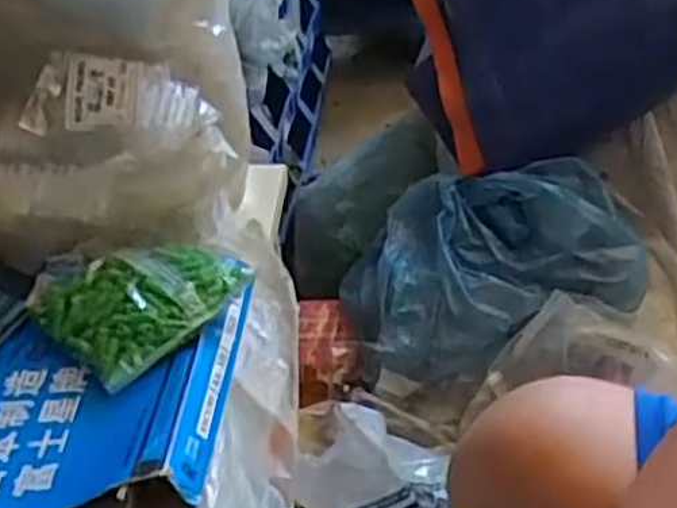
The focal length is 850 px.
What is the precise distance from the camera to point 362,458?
0.647 metres

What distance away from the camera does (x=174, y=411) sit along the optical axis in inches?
21.50

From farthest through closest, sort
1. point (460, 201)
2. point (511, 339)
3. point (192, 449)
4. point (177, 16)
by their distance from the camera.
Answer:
point (460, 201) → point (511, 339) → point (177, 16) → point (192, 449)

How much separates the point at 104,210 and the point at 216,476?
219 millimetres

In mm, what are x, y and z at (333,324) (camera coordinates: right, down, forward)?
(-3, 78, 943)

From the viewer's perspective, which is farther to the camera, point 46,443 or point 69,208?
point 69,208

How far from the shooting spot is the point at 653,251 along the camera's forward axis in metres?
0.931

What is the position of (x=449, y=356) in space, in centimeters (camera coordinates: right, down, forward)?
(10.9, 10.0, 82.6)

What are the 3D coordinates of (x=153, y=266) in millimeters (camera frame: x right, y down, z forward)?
(-124, 9, 623)

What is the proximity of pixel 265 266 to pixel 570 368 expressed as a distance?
316mm

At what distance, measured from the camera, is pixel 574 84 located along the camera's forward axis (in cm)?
100.8

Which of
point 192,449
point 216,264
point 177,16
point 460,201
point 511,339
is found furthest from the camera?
point 460,201

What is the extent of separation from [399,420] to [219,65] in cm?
35.6

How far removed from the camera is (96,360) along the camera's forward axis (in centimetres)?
60.4

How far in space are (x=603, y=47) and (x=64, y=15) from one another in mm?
578

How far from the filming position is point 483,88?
1.027 m

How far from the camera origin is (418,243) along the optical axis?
89.4cm

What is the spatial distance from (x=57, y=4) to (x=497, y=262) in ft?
1.472

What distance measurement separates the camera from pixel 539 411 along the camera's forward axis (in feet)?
1.459

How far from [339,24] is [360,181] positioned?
2.930 ft

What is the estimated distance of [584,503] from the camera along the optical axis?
0.388 metres

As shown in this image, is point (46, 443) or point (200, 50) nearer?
point (46, 443)

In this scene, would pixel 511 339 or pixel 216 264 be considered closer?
pixel 216 264
